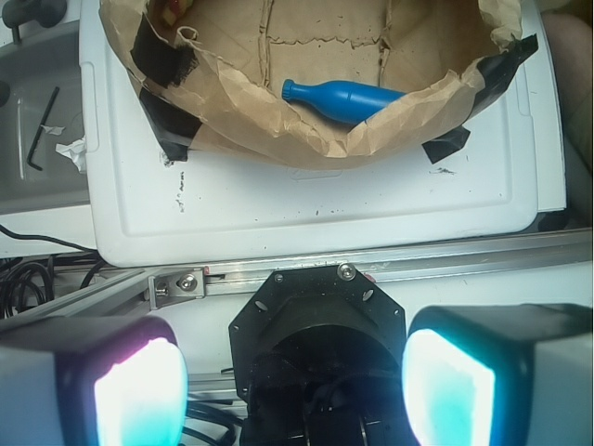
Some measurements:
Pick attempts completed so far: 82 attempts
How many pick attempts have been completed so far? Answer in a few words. 82 attempts
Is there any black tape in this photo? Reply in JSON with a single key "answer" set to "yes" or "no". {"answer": "yes"}
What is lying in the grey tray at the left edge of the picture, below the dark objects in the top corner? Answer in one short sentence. It is a thin black L-shaped tool that looks like a hex key.
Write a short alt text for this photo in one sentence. A robot's gripper camera looks down at a white surface with an open paper container on it.
For this image, determine the depth of the metal rail at pixel 370,265. I need it in mm. Number only. 313
